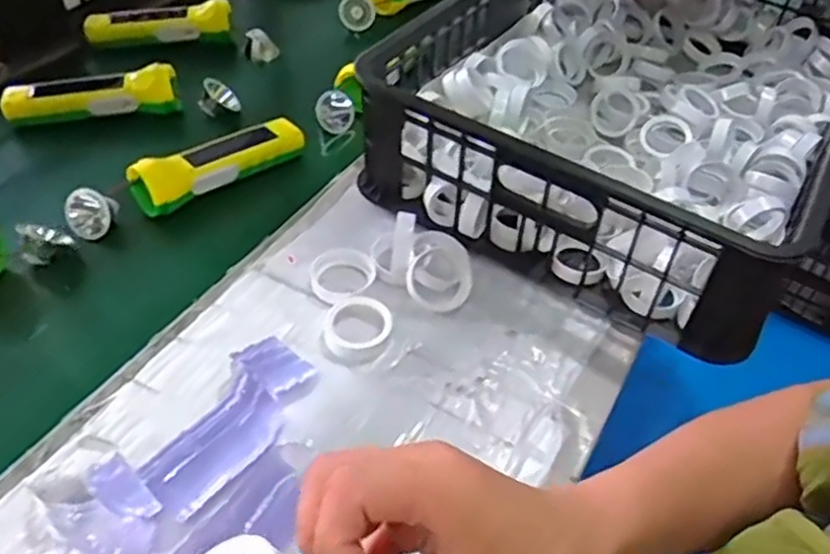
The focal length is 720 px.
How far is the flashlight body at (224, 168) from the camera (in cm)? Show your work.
Opposite edges: (131, 194), (304, 137)
True size ≈ 17.5 cm
Size in pixels = √((304 − 131)² + (194 − 137)²) = 182 px
Depth = focal length × true size ÷ size in pixels = 720 × 17.5 ÷ 182 = 69.2 cm
